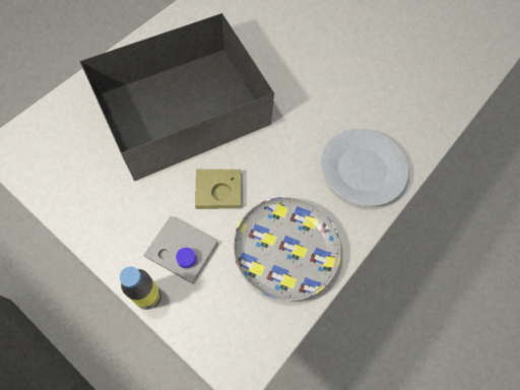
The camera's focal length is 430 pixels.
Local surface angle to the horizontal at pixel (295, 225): 0 deg
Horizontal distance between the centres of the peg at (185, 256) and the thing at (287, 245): 18.4 centimetres
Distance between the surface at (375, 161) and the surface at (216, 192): 33.5 centimetres
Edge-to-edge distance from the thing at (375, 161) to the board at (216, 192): 16.2 centimetres
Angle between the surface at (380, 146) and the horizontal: 22 deg
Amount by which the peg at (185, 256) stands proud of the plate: 2.0 centimetres
